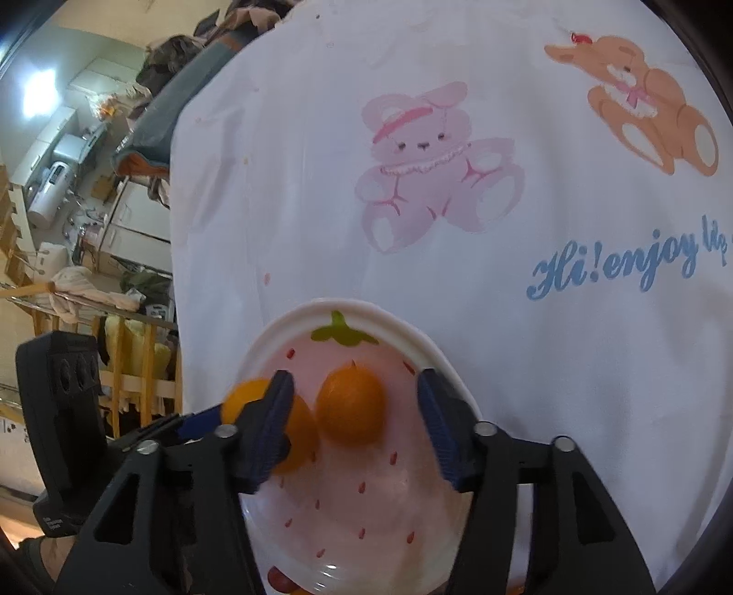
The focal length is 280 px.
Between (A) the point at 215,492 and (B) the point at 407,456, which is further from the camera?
(B) the point at 407,456

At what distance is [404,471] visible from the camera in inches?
5.21

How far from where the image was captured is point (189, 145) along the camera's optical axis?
12.41 inches

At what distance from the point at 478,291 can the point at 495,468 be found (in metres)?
0.085

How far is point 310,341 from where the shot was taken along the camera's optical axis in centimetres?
17.8

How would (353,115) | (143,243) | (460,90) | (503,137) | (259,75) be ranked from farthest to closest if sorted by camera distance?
(143,243)
(259,75)
(353,115)
(460,90)
(503,137)

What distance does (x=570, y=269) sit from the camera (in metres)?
0.095

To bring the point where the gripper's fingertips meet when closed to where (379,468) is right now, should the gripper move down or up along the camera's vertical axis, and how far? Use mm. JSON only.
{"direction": "down", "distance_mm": 58}

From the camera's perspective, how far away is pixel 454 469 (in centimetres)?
6.9

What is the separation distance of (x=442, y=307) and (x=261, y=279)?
0.524 ft

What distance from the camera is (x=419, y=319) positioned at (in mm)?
144

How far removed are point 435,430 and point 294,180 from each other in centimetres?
23.2

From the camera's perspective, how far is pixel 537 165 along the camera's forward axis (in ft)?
0.362

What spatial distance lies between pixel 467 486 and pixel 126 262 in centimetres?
253.7

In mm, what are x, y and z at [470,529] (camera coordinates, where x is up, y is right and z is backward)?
(-50, 26, -44)

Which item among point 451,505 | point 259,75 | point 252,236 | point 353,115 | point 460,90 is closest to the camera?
point 451,505

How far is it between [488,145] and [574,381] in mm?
132

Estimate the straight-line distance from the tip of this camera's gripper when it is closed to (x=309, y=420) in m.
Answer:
0.047

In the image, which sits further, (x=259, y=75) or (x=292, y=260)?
(x=259, y=75)

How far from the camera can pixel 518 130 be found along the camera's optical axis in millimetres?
118

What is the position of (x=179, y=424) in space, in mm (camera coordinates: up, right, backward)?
(-87, -129, -164)

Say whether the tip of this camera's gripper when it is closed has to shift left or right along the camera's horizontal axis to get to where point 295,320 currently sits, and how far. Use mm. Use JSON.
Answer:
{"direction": "left", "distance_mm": 40}

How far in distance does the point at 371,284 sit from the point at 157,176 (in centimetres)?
44.0

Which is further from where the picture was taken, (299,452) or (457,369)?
(299,452)

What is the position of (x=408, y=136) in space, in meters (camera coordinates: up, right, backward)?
(0.119, 0.037, -0.172)

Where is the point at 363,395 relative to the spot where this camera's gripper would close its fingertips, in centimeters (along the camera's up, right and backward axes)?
(-1.1, 0.3, -1.4)

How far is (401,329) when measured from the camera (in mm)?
132
